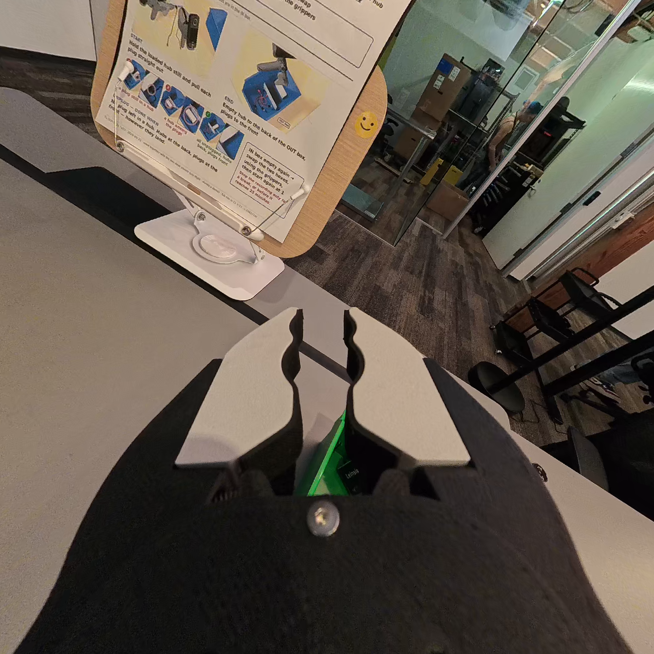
Can you tell how far the grey table at x=88, y=318 is from the camera?
Answer:
335 millimeters
What depth would a depth sensor at the camera report for pixel x=27, y=101?
Answer:
552 millimeters
Of pixel x=536, y=181 and the wooden board at x=371, y=95, which lies nearer to the camera?
Answer:
the wooden board at x=371, y=95
Quick one: depth of pixel x=462, y=375?
Answer:
1827 millimeters
Between pixel x=523, y=250 and pixel x=651, y=590, which is at greater depth?
Answer:
pixel x=523, y=250
Give me the depth of pixel x=419, y=247.
Answer:
3032 millimeters
Taking 970 millimeters as the threshold, is pixel x=258, y=291 beyond it from the camera? Yes or no?
Answer:
no
